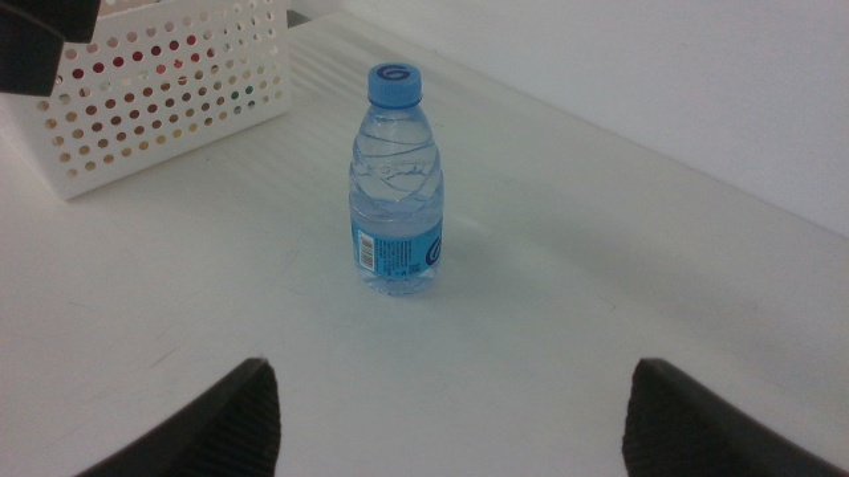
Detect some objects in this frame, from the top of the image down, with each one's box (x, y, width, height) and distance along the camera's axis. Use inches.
- white plastic basket: [0, 0, 291, 199]; 20.0 in
- clear plastic water bottle: [349, 64, 94, 230]; 14.8 in

